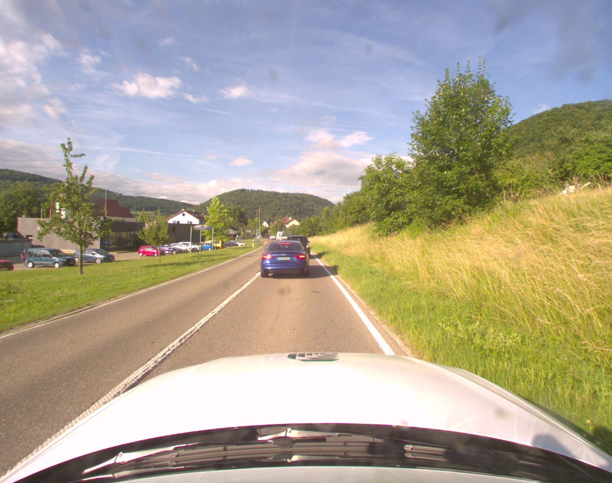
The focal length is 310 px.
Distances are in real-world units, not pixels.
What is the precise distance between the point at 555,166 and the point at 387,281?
41.3 metres

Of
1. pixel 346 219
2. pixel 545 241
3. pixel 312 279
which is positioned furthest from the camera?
pixel 346 219

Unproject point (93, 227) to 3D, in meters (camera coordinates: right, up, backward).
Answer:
(-11.61, 0.78, -17.10)

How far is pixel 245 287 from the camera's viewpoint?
9457 millimetres

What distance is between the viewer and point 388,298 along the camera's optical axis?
6789 millimetres

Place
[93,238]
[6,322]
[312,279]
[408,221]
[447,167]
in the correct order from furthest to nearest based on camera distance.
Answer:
[408,221] → [93,238] → [447,167] → [312,279] → [6,322]

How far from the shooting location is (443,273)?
835cm

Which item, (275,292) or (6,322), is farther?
(275,292)

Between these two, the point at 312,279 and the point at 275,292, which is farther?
the point at 312,279

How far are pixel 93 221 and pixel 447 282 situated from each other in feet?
58.7

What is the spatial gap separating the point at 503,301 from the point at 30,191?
103m

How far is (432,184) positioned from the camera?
15.1m

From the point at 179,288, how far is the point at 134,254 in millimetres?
44735

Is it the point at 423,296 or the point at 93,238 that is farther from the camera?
the point at 93,238

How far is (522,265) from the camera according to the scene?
6.21 metres

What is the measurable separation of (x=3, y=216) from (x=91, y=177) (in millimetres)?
64103

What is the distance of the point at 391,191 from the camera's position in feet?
67.8

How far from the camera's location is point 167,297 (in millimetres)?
7847

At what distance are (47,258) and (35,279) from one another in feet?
53.4

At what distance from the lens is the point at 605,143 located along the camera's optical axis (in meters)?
21.2

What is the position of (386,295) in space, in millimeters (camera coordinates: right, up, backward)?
(1883, -1233, -7178)

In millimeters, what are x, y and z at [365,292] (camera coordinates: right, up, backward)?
(1512, -1258, -7723)

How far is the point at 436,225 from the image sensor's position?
56.0ft
